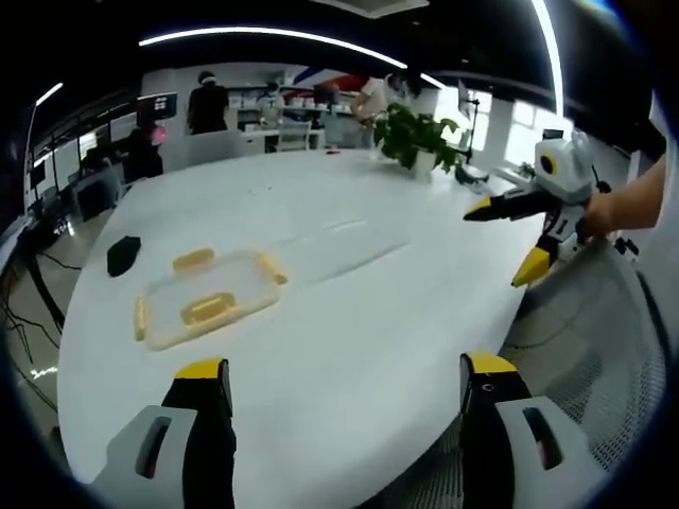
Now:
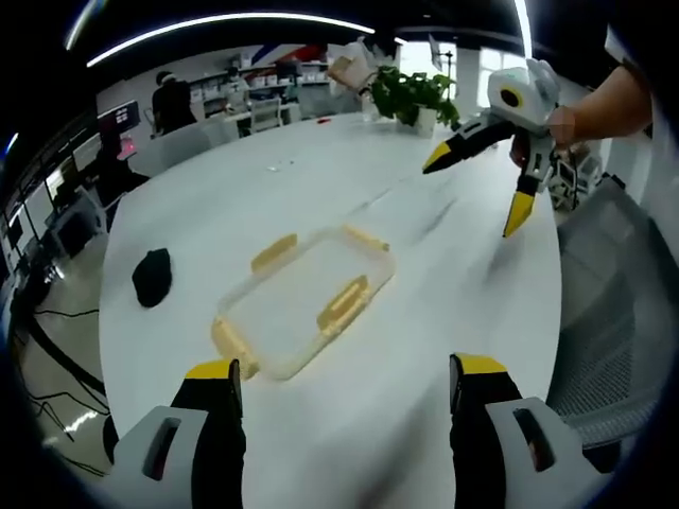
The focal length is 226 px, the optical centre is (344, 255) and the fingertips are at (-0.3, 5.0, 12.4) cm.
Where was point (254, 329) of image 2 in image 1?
[158, 311]
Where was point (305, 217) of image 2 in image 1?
[248, 238]
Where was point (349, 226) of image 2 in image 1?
[266, 254]
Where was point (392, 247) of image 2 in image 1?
[289, 280]
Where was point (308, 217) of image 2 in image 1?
[250, 238]
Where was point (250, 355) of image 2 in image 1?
[143, 325]
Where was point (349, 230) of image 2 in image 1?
[263, 258]
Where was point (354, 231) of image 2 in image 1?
[266, 260]
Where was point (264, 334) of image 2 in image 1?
[161, 316]
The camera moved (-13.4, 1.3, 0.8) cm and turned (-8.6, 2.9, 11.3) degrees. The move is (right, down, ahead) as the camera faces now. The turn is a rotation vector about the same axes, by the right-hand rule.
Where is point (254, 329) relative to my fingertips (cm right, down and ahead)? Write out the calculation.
Same point in image 1: (158, 311)
Lens distortion: too large to triangulate
Depth by eye ≈ 18.7 cm
Right of the camera ≈ -8.3 cm
Down from the camera ≈ 6.8 cm
Offset = (right, down, depth) - fingertips = (-8.3, 6.8, 18.7) - (-0.3, 5.0, 12.4) = (-8.0, 1.8, 6.3) cm
Is that point where the fingertips would close? no
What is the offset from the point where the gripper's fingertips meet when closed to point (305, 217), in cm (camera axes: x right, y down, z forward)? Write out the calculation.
Same point in image 1: (248, 238)
Lens distortion: too large to triangulate
Depth by eye ≈ 31.9 cm
Right of the camera ≈ -5.7 cm
Down from the camera ≈ -5.4 cm
Offset = (right, down, depth) - fingertips = (-5.7, -5.4, 31.9) - (-0.3, 5.0, 12.4) = (-5.4, -10.4, 19.5) cm
Is that point where the fingertips would close? no
